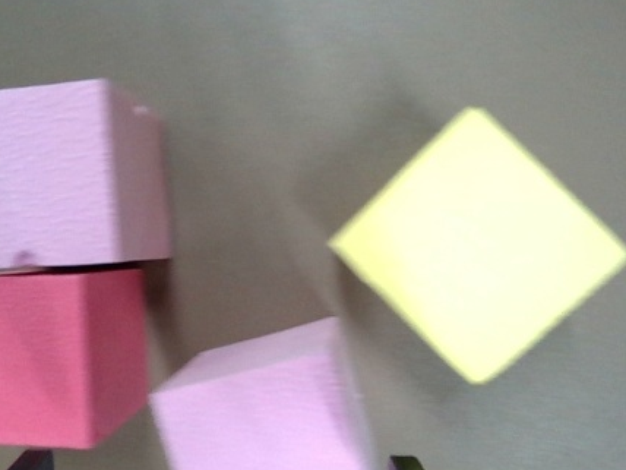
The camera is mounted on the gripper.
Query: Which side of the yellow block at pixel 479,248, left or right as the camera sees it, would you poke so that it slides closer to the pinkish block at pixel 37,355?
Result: Right
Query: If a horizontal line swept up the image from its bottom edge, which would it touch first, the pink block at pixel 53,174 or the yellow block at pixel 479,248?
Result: The yellow block
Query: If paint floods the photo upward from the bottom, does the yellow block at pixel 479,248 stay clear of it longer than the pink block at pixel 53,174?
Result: No
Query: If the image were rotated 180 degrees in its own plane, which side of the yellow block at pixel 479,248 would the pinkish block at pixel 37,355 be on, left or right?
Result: Right
